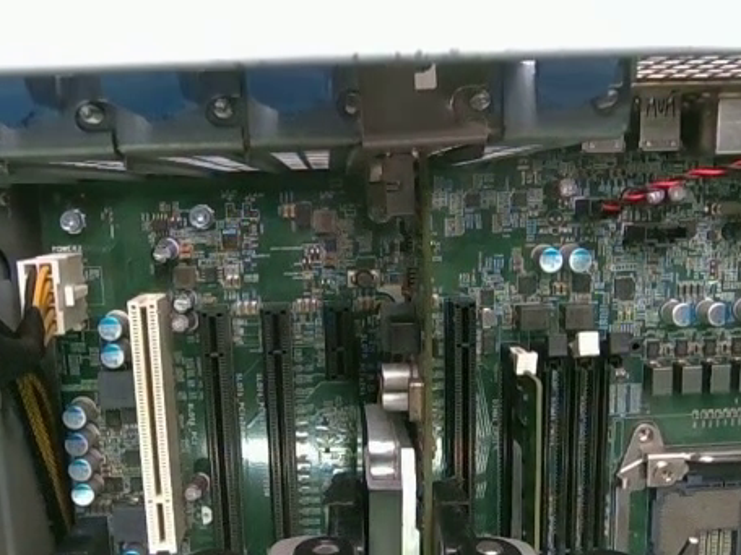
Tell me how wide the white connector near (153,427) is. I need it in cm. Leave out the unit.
1.4
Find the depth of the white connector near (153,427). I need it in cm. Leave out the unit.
20.7
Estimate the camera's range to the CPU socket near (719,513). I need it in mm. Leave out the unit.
231
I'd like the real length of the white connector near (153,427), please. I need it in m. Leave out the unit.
0.087
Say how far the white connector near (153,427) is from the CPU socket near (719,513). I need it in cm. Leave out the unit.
20.3
